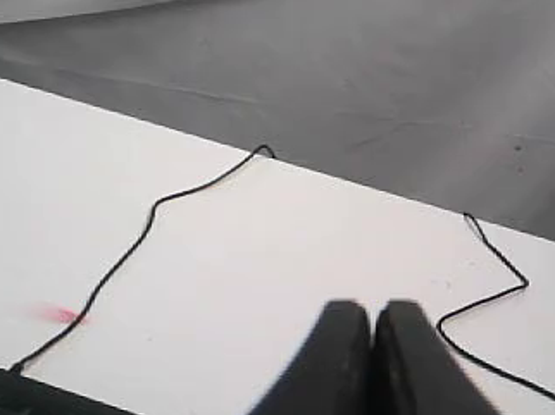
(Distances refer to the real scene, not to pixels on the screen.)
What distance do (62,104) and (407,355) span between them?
0.691 m

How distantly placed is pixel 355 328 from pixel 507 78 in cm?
112.7

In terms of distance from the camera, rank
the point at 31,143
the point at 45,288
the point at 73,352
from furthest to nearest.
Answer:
the point at 31,143, the point at 45,288, the point at 73,352

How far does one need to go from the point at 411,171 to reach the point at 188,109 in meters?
0.349

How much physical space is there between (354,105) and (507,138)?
22.9 cm

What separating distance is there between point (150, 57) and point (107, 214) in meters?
0.723

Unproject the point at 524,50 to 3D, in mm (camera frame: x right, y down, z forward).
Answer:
(344, -218, 1150)

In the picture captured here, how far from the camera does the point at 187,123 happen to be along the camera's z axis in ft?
4.290

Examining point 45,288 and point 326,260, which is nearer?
point 45,288

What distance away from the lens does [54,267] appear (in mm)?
523

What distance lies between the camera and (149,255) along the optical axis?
0.554 metres

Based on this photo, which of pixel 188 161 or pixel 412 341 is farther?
pixel 188 161

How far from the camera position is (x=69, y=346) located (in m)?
0.461

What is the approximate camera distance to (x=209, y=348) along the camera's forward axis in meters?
0.480

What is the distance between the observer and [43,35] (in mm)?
1297

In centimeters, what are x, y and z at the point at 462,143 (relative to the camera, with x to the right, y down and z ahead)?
(27.1, -9.3, 122.0)

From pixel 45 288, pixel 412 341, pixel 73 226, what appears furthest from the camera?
pixel 73 226

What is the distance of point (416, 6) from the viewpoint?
1154 millimetres

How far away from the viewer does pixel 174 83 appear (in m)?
1.285

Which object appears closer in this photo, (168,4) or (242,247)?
(242,247)

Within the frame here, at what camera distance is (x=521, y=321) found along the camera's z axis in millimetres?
561

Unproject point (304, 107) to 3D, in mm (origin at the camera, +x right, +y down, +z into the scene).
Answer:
(39, -148, 1251)

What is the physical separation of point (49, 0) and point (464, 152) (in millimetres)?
643
